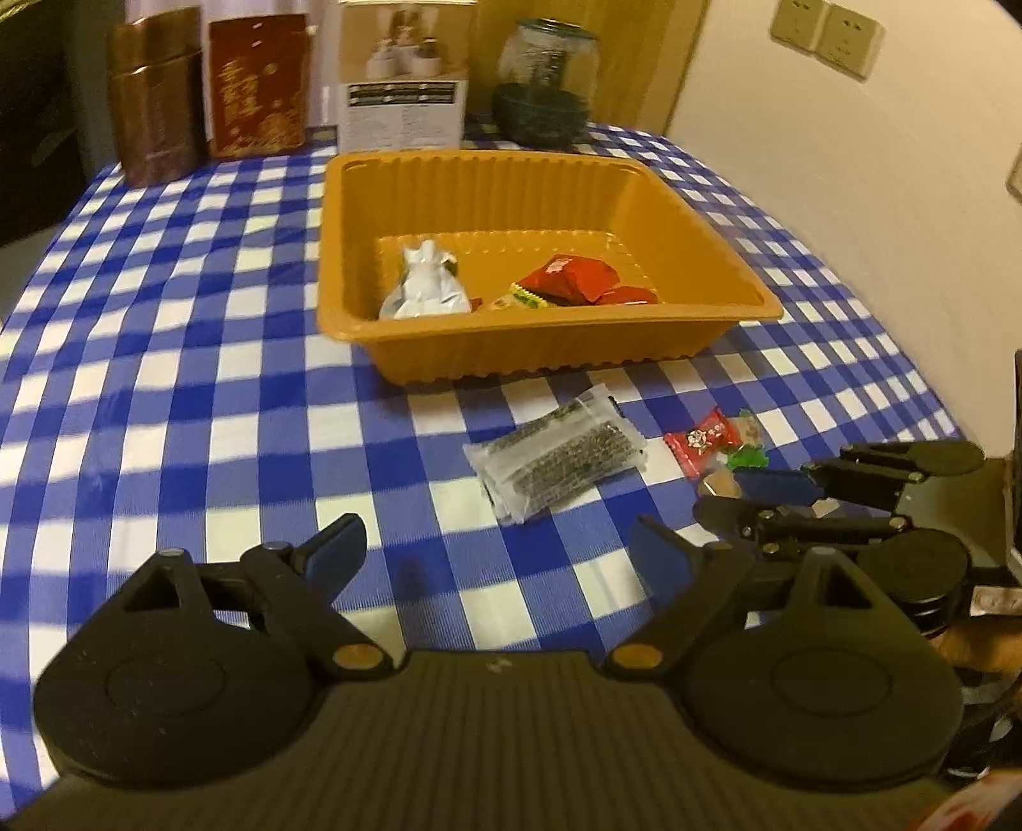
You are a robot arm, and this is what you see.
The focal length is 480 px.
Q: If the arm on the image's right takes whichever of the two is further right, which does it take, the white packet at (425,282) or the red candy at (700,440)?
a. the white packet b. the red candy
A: b
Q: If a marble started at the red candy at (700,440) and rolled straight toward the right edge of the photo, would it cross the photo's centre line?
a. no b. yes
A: a
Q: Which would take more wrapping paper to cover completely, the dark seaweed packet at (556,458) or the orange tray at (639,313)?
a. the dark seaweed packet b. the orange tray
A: b
